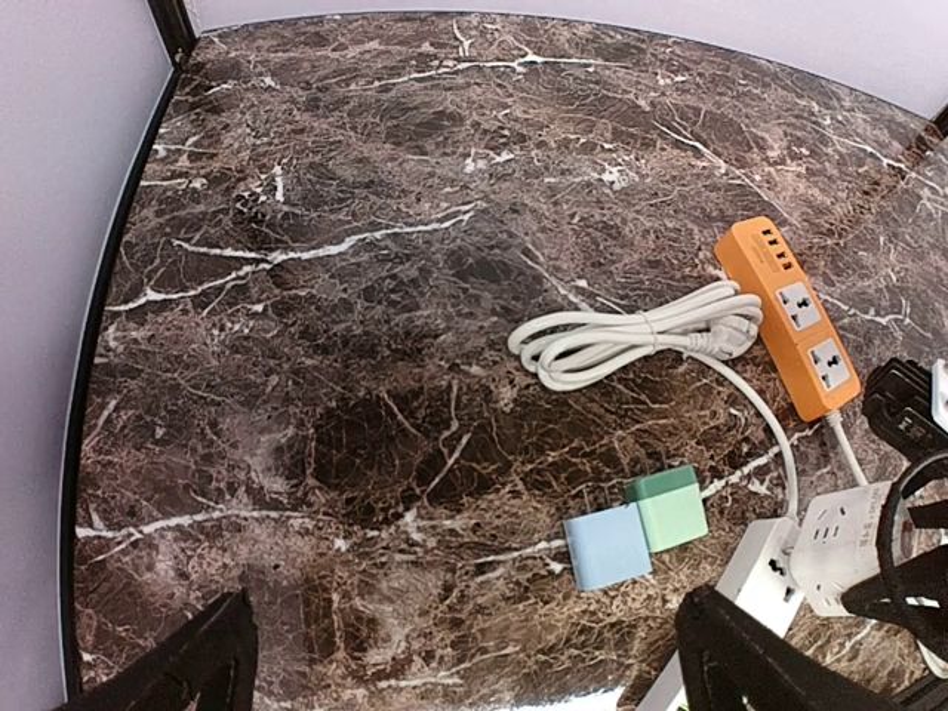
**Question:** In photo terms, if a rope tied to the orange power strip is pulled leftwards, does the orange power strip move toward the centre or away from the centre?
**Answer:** Toward the centre.

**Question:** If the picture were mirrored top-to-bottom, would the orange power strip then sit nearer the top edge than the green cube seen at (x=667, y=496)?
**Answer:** No.

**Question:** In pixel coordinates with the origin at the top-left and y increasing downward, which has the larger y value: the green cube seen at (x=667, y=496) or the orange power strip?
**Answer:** The green cube.

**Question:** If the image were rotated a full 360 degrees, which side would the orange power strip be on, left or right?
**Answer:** Right.

